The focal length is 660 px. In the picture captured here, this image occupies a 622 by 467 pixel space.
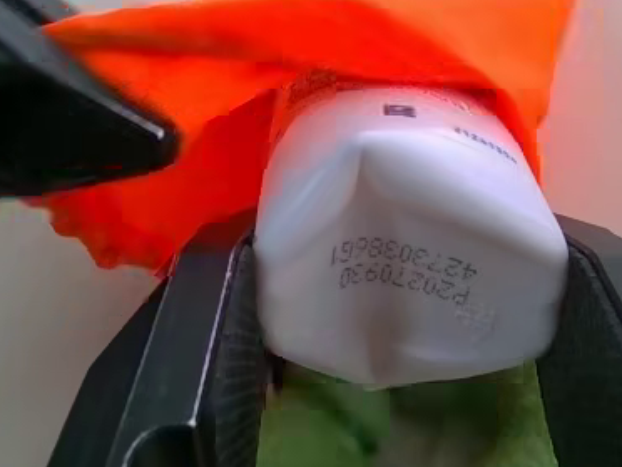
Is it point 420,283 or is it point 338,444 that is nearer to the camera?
point 420,283

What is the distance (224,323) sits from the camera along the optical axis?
7.0 cm

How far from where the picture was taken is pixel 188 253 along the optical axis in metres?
0.082

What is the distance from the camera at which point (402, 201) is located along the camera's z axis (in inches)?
2.94

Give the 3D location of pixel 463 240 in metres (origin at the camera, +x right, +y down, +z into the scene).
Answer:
(0.018, 0.001, 0.076)

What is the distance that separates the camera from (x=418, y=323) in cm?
8.1

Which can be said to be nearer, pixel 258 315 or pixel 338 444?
pixel 258 315

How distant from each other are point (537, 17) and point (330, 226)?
0.259 ft

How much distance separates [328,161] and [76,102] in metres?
0.033

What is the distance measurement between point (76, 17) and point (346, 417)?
0.080 meters

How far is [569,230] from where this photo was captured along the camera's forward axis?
0.082 metres

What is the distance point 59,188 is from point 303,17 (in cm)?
4.0

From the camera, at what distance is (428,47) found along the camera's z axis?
0.298 ft

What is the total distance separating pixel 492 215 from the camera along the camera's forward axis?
75mm

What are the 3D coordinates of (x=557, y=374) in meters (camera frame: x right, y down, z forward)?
(0.030, 0.017, 0.080)

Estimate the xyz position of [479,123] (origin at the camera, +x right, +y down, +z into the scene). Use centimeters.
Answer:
(2.2, -1.5, 8.6)

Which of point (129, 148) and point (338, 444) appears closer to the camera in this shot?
point (129, 148)

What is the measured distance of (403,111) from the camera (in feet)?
0.269

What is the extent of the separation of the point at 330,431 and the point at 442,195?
61mm

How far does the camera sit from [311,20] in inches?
3.36

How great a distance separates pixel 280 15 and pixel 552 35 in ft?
0.246
